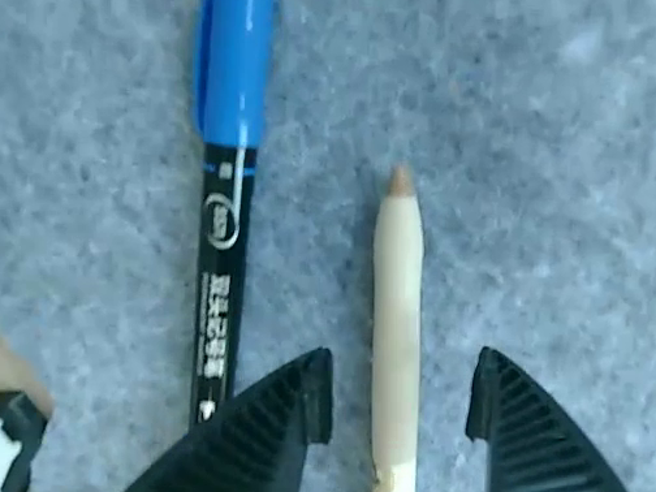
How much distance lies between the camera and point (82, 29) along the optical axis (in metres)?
0.13

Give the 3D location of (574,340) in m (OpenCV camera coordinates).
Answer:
(0.058, 0.022, 0.134)

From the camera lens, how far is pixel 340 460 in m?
0.15

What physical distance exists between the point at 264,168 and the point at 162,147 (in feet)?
0.07

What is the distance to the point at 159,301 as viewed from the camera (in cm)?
14.0

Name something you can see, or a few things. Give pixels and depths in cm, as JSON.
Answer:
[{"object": "pale pencil", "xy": [396, 271], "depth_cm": 12.7}]

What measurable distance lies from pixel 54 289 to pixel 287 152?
0.06m

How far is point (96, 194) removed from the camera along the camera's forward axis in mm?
136

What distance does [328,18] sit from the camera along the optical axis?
12.3 cm

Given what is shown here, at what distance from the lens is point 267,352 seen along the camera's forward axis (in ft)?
0.46

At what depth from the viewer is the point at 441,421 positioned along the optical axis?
14.1 centimetres

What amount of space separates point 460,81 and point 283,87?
0.124 feet

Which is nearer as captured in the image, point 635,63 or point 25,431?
point 635,63

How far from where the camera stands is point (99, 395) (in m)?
0.15

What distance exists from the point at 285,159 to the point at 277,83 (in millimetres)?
16

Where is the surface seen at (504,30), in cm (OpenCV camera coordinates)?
(3.7, -4.5, 12.1)

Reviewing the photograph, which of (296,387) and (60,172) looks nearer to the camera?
(296,387)

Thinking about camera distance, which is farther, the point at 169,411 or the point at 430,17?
the point at 169,411
